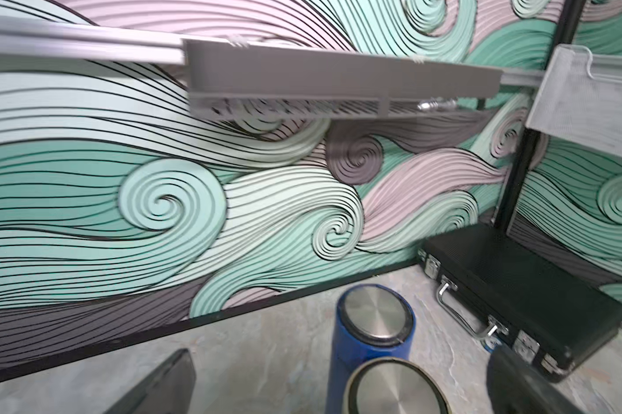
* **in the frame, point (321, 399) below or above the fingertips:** below
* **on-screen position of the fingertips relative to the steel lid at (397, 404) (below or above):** above
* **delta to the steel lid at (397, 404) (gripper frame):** right 0.03 m, down 0.10 m and forward 0.04 m
